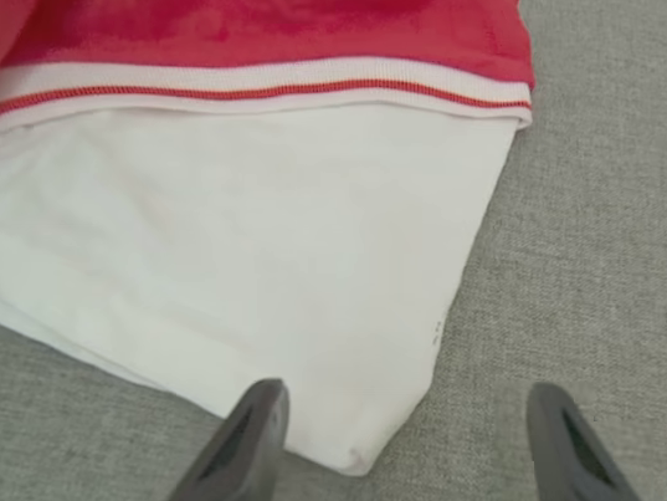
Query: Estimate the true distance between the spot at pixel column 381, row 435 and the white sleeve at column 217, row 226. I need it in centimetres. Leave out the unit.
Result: 6.7
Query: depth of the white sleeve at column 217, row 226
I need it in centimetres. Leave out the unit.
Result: 16.1
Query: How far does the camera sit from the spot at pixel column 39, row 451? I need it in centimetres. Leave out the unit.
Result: 13.7
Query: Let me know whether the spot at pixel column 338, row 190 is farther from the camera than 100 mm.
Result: Yep
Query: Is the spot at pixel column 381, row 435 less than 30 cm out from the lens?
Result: Yep
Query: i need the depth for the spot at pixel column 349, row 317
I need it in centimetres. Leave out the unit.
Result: 14.7
